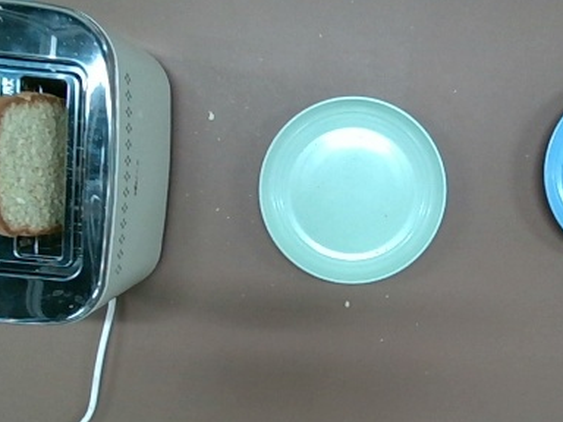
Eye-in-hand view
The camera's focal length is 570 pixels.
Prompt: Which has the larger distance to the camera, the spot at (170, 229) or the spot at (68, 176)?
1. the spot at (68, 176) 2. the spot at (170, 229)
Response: 2

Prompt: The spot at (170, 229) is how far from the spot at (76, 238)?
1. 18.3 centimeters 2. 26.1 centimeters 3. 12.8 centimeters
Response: 1

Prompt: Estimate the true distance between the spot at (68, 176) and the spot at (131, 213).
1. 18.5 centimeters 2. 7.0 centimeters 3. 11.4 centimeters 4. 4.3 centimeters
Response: 2

